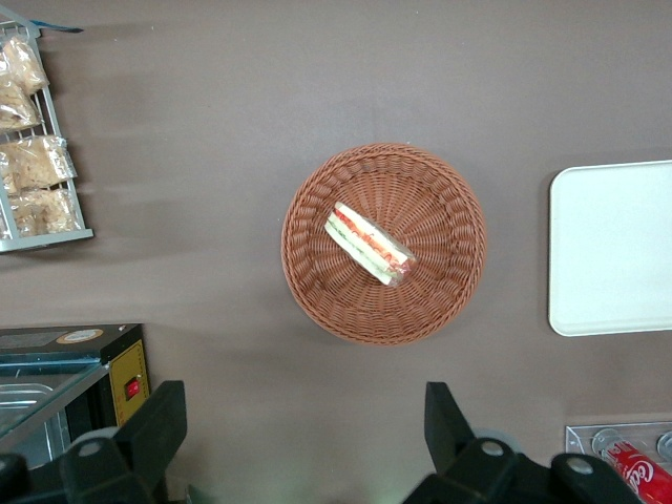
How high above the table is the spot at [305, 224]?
about 28 mm

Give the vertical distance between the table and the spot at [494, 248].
about 0 mm

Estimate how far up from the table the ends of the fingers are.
about 481 mm

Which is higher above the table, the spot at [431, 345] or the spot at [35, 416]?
the spot at [35, 416]

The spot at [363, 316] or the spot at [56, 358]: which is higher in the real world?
the spot at [56, 358]

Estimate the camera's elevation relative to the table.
about 634 mm

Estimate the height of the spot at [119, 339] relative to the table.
about 73 mm

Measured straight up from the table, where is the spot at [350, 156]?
about 58 mm

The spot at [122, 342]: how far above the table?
about 68 mm

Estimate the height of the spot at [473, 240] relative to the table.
about 52 mm

